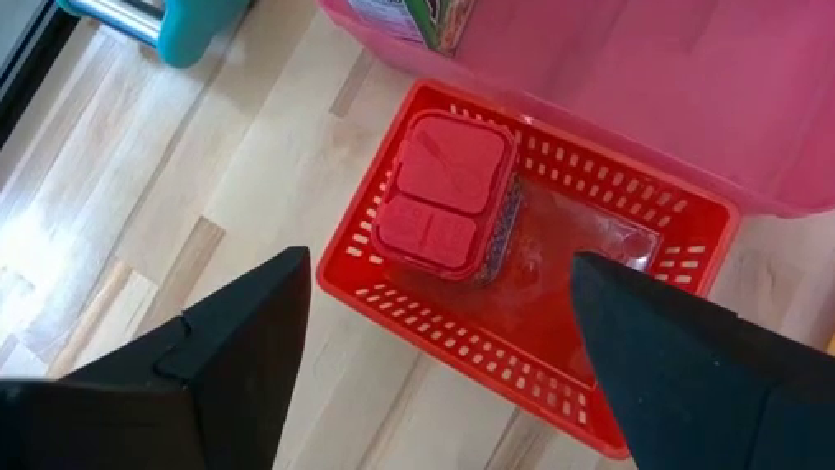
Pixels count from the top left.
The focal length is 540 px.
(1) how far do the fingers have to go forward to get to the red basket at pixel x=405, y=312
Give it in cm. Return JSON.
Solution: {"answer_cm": 12.4}
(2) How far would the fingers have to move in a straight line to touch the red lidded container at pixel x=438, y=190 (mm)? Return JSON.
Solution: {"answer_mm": 108}
